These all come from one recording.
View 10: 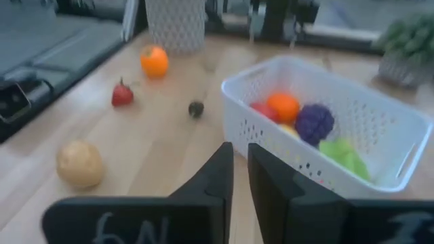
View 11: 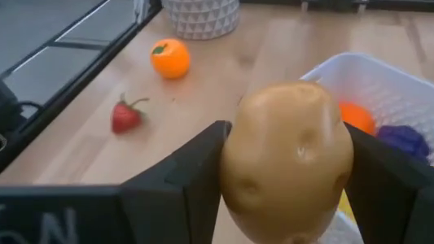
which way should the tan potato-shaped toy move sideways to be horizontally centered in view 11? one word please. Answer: Left
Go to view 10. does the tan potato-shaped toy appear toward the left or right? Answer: Left
